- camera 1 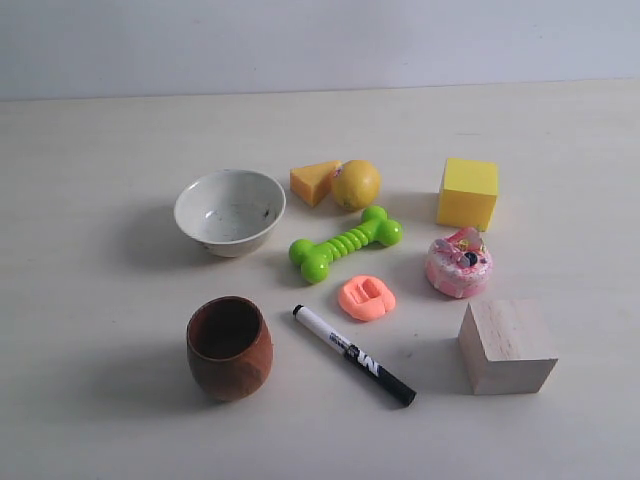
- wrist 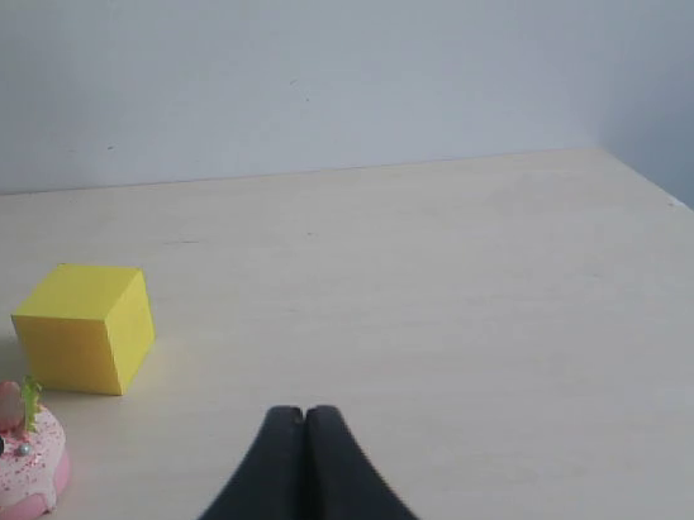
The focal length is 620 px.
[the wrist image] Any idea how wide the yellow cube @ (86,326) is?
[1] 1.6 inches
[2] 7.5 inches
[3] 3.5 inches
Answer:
3
